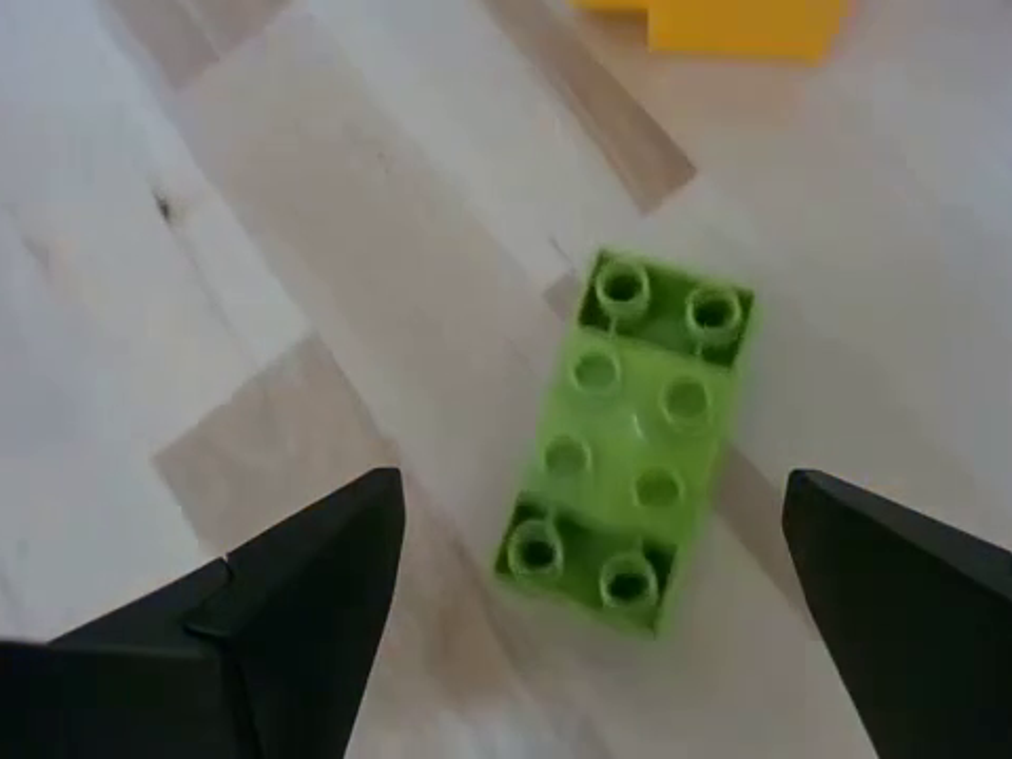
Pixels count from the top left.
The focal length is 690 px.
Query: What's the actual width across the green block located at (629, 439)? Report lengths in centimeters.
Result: Probably around 3.2 centimeters.
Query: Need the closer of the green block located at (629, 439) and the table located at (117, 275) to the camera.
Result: the green block
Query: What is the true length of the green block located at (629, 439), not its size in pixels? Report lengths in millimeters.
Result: close to 62 millimeters
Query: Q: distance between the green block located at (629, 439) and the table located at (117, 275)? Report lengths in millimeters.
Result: They're about 129 millimeters apart.
